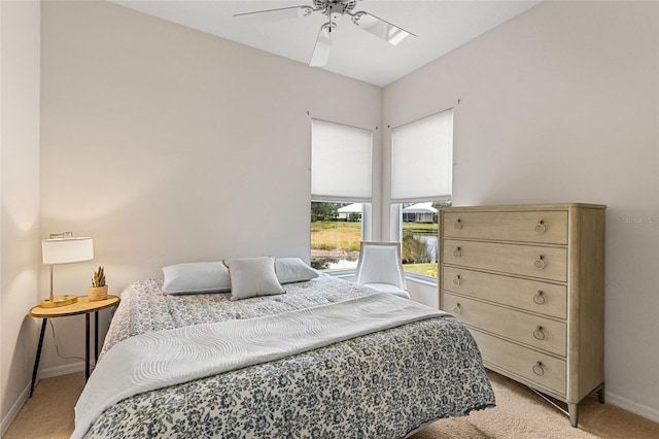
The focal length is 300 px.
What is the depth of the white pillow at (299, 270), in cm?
272.3
